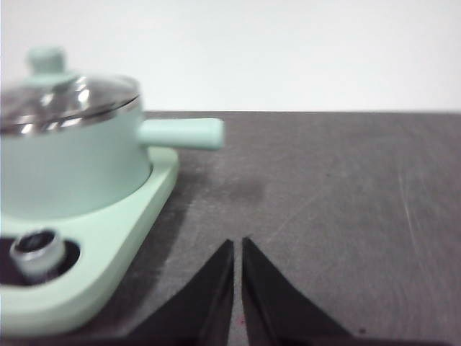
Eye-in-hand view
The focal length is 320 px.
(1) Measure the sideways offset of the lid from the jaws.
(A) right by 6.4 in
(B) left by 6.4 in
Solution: B
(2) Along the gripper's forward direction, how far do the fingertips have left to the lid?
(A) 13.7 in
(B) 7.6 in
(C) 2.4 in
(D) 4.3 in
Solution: B
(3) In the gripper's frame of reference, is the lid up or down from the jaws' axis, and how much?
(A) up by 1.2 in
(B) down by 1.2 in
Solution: A
